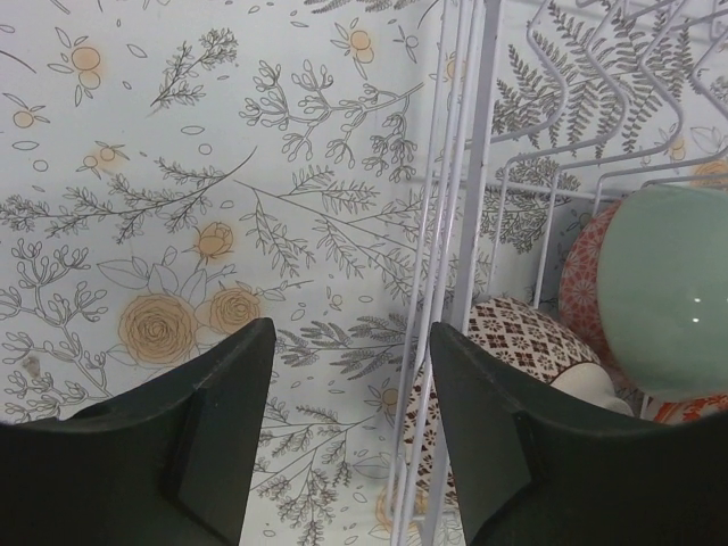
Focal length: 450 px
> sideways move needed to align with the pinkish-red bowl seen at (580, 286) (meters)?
0.121 m right
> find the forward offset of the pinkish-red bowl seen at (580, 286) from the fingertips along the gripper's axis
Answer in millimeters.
66 mm
